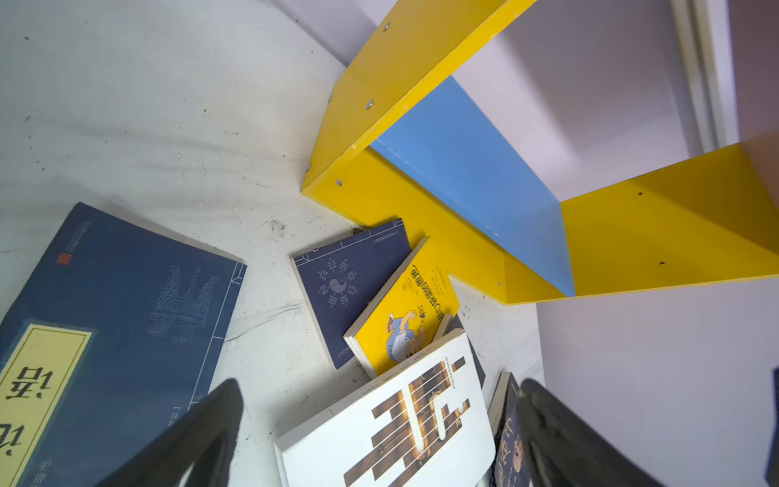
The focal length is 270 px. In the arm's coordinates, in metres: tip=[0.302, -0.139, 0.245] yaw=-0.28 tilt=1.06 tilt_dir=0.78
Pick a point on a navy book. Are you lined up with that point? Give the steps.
Navy book: pixel (117, 320)
Where the gripper would land if lowered vertically: (218, 379)
Offset right in the image: about -0.080 m
Offset up in the image: about 0.040 m
Image right, in the arm's axes = (cos(yaw), sin(yaw)) = (cos(-0.28), sin(-0.28)) = (0.961, -0.276)
Image up, in the arm's axes = (-sin(yaw), cos(yaw)) = (0.276, 0.961)
Move = offset right * image right + offset up * image up = -0.080 * (0.961, -0.276) + 0.040 * (0.276, 0.961) = (-0.066, 0.061) m
Target = tip + move = (0.302, -0.139) + (-0.066, 0.061) = (0.236, -0.078) m
Distance to move = sqrt((-0.066)^2 + 0.061^2) = 0.090 m
Lined up (within 0.02 m)? 0.090 >= 0.02, so no
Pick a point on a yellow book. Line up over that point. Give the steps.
Yellow book: pixel (396, 327)
Where the gripper would land if lowered vertically: (218, 379)
Offset right in the image: about 0.196 m
Offset up in the image: about 0.054 m
Image right, in the arm's axes = (cos(yaw), sin(yaw)) = (cos(-0.28), sin(-0.28)) = (0.961, -0.276)
Image up, in the arm's axes = (-sin(yaw), cos(yaw)) = (0.276, 0.961)
Move = offset right * image right + offset up * image up = 0.196 * (0.961, -0.276) + 0.054 * (0.276, 0.961) = (0.203, -0.002) m
Target = tip + move = (0.302, -0.139) + (0.203, -0.002) = (0.505, -0.141) m
Distance to move = sqrt(0.203^2 + (-0.002)^2) = 0.203 m
Already lined up (within 0.02 m)? 0.203 >= 0.02, so no
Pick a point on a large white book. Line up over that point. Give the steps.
Large white book: pixel (407, 432)
Where the gripper would land if lowered vertically: (218, 379)
Offset right in the image: about 0.193 m
Offset up in the image: about -0.056 m
Image right, in the arm's axes = (cos(yaw), sin(yaw)) = (cos(-0.28), sin(-0.28)) = (0.961, -0.276)
Image up, in the arm's axes = (-sin(yaw), cos(yaw)) = (0.276, 0.961)
Move = offset right * image right + offset up * image up = 0.193 * (0.961, -0.276) + (-0.056) * (0.276, 0.961) = (0.170, -0.107) m
Target = tip + move = (0.302, -0.139) + (0.170, -0.107) = (0.472, -0.246) m
Distance to move = sqrt(0.170^2 + (-0.107)^2) = 0.201 m
Already lined up (within 0.02 m)? 0.201 >= 0.02, so no
